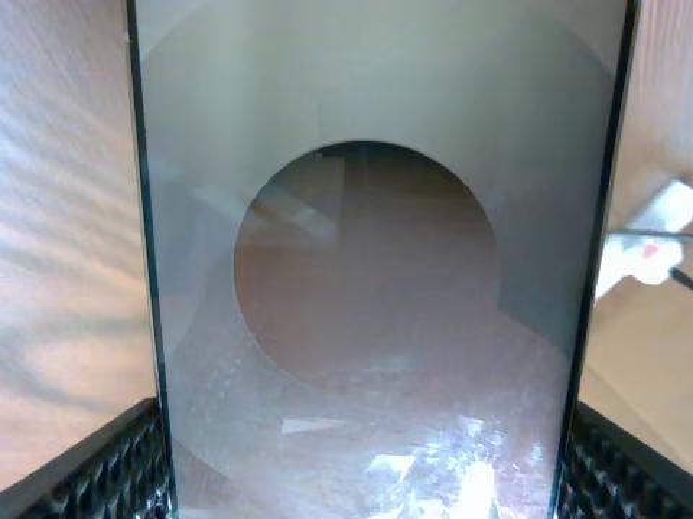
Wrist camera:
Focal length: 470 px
Prompt: The spot at (555, 166) is how far from the camera?
Response: Around 0.078 meters.

Prompt: Depth estimate for the spot at (417, 336), please.
Response: 0.090 meters from the camera.

Prompt: Distance of the spot at (555, 166) relative to the spot at (415, 280)?
Response: They're about 0.032 meters apart.

Prompt: Depth to the spot at (169, 437), please.
Response: Estimated at 0.095 meters.

